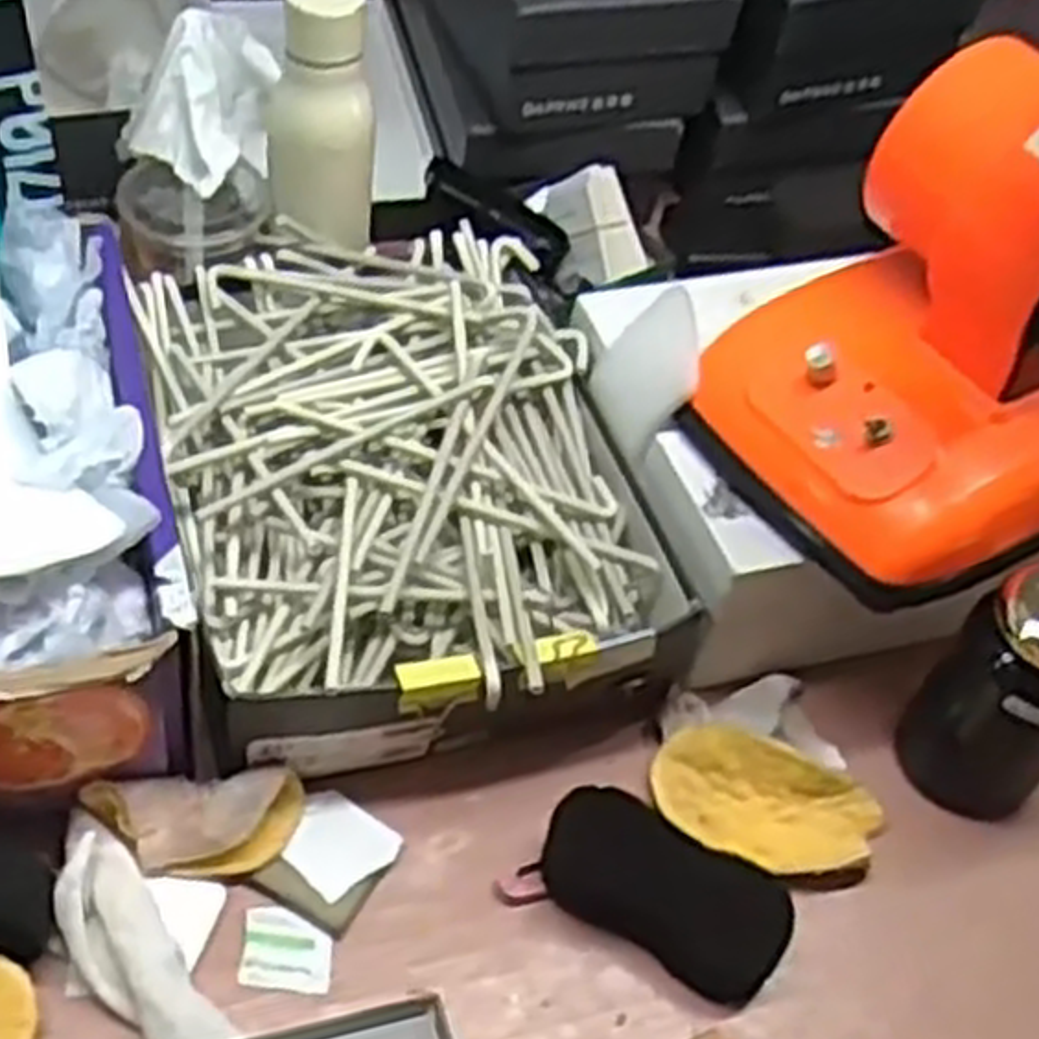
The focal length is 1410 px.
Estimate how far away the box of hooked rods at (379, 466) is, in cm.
81.6
